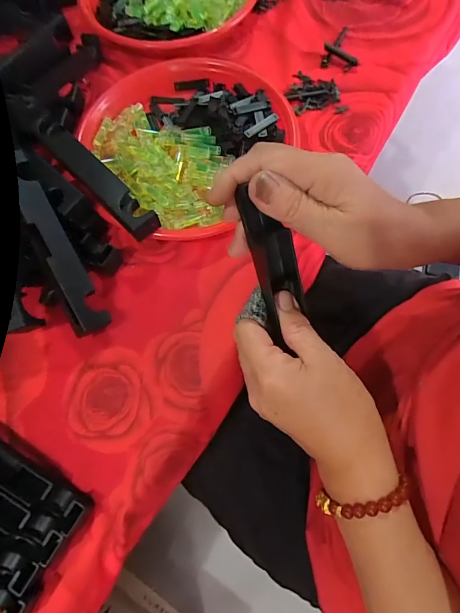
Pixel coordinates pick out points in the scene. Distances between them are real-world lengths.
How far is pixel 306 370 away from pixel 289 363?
0.039 feet

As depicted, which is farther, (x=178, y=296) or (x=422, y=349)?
(x=178, y=296)

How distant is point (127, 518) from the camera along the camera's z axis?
0.33 metres

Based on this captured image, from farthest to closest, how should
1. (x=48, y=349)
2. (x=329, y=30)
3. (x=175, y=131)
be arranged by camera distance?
(x=329, y=30)
(x=175, y=131)
(x=48, y=349)

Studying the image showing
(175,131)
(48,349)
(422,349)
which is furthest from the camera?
(175,131)

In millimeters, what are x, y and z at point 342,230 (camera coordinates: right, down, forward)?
(66, -44, 213)

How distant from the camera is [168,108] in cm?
46.4

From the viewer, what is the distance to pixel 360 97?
46.3 cm

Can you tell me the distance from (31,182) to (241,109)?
25.4cm

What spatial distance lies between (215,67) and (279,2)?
18.0 cm

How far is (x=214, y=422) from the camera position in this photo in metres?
0.38

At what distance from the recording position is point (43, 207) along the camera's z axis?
0.36 metres

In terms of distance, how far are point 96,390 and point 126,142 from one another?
0.29 m

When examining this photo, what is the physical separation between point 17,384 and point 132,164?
268 millimetres

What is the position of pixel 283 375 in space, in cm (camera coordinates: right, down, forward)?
(3.3, 4.3, 22.9)

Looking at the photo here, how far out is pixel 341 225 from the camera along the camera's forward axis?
0.699ft

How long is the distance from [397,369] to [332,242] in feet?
0.56

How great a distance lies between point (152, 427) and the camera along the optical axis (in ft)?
1.13

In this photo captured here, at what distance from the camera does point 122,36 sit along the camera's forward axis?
0.48 metres

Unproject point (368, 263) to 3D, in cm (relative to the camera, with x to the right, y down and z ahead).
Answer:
(8.8, -2.7, 23.1)

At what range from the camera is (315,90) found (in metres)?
0.46

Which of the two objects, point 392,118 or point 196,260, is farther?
point 392,118

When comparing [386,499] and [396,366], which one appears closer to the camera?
[386,499]
